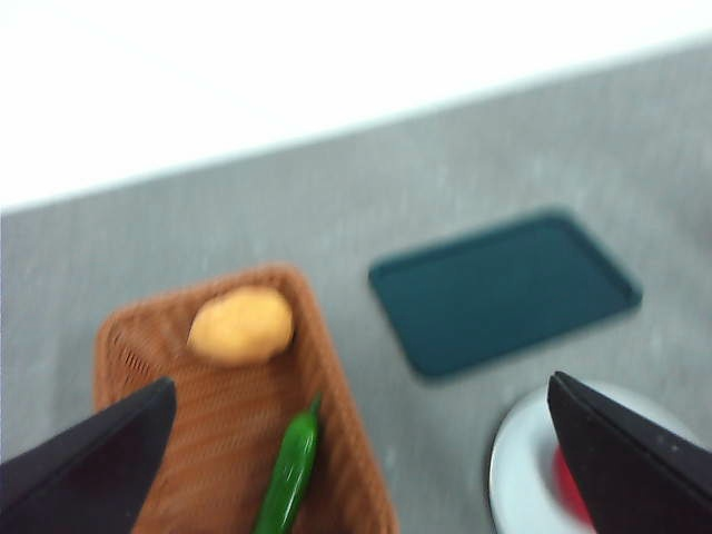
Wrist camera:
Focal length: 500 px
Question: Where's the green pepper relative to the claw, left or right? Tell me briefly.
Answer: From what I can see, left.

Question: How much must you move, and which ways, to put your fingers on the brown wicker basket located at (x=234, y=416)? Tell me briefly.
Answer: Looks like 119 mm left, 216 mm down and 278 mm forward.

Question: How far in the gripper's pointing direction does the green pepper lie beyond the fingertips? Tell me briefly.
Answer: Looks like 215 mm.

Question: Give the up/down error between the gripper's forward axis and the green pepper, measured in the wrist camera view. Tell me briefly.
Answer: About 211 mm down.

